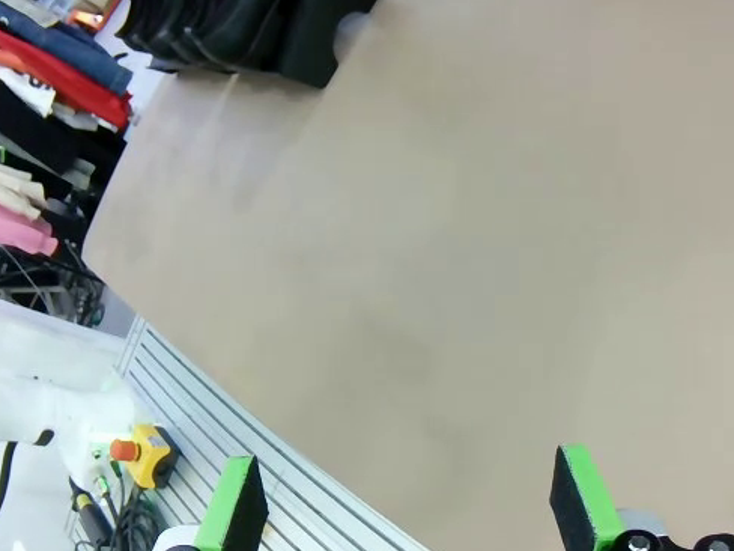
Relative to the camera, the spot at pixel x=512, y=118 is deeper than the spot at pixel x=525, y=541 by 4.8 inches.
From where the picture was taken, the spot at pixel x=74, y=280 is about 120.4 inches away.
From where the picture was taken, the spot at pixel x=412, y=416 is about 17.4 inches away.
From the lens, the spot at pixel x=279, y=166 is about 25.9 inches away.
Between the spot at pixel x=488, y=384 and the spot at pixel x=354, y=515, the one lying at greater depth is the spot at pixel x=354, y=515.
